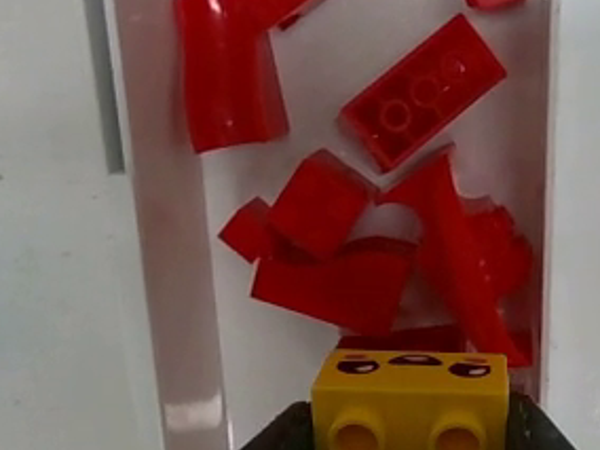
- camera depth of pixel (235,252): 8.1 inches
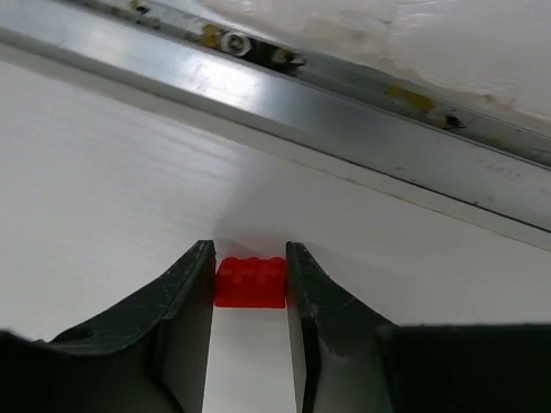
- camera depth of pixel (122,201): 6.0 inches
